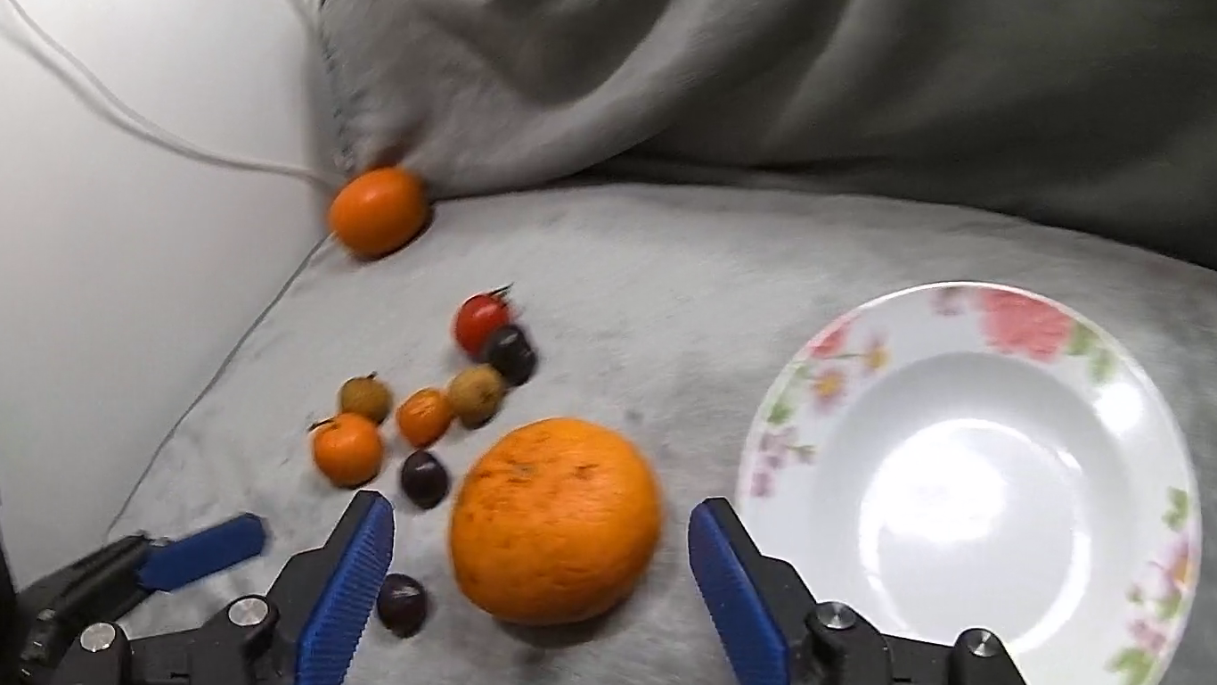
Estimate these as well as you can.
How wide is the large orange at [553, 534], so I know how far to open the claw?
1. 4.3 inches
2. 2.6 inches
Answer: 2
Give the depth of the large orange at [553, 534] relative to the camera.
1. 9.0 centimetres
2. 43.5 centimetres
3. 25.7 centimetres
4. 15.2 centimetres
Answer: 4
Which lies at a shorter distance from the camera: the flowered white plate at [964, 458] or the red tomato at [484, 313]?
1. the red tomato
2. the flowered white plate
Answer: 2
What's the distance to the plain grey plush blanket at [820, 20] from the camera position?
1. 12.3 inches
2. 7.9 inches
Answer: 2
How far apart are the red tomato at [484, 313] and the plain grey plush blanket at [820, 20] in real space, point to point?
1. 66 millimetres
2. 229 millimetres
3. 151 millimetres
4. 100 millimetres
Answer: 2
